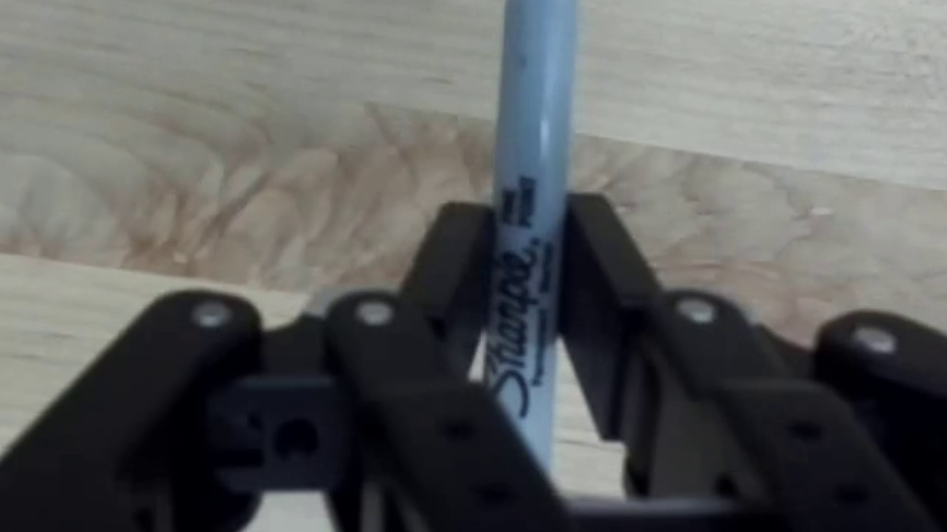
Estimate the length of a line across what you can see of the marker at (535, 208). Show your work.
True size ≈ 1.1 cm
Endpoints: (492, 206), (566, 211)
Size in pixels = √((566 - 492)² + (211 - 206)²) = 74 px
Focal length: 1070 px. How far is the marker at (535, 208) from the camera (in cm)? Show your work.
Distance = focal length × true size / size in pixels = 1070 × 1.1 / 74 = 15.9 cm
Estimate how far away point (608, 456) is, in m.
0.143
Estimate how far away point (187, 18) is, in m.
0.209
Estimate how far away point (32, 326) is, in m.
0.221
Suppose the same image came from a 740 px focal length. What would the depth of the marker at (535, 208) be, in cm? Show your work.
Distance = focal length × true size / size in pixels = 740 × 1.1 / 74 = 11.0 cm
